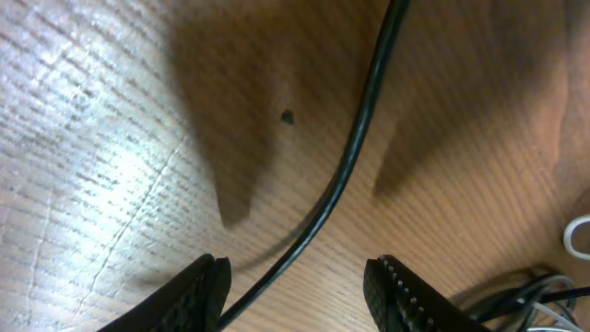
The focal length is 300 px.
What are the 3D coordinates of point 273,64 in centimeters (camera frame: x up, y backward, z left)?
(2.7, -7.8, 0.6)

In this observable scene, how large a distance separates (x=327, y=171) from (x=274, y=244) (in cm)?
3.8

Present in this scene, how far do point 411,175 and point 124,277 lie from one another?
0.369 feet

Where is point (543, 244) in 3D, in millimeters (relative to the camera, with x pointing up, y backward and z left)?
(-43, -162, -135)

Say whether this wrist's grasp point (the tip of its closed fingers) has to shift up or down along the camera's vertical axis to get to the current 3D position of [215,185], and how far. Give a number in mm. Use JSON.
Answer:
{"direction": "up", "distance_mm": 28}

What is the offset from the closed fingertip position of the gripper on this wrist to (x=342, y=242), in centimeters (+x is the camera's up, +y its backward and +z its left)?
(0.2, -2.9, -2.0)

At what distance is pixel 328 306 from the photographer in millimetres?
151

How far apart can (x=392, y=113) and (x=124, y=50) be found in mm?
75

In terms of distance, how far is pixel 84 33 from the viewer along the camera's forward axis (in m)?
0.065

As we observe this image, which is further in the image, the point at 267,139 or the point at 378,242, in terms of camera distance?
the point at 378,242

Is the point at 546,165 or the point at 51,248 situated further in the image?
the point at 546,165

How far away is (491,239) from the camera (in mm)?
147

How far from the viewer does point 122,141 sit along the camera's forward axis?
0.081m

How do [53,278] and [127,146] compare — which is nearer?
[127,146]

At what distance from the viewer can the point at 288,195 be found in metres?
0.104

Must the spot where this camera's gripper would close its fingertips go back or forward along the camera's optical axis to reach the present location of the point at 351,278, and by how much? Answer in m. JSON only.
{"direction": "forward", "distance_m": 0.046}

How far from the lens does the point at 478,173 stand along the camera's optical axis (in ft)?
0.388

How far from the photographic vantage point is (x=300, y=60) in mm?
79

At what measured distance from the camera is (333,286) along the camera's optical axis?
141mm

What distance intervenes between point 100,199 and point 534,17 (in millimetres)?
138

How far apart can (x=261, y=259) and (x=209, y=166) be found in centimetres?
4.9

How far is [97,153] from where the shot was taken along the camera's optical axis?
0.267 ft

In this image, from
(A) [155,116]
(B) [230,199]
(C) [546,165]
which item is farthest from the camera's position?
(C) [546,165]

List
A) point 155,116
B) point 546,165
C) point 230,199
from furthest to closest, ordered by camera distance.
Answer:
point 546,165 → point 230,199 → point 155,116

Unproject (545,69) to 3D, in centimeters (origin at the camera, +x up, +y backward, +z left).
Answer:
(3.2, -9.7, -8.1)

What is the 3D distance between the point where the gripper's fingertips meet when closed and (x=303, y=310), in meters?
0.065

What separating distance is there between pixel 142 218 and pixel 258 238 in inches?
1.59
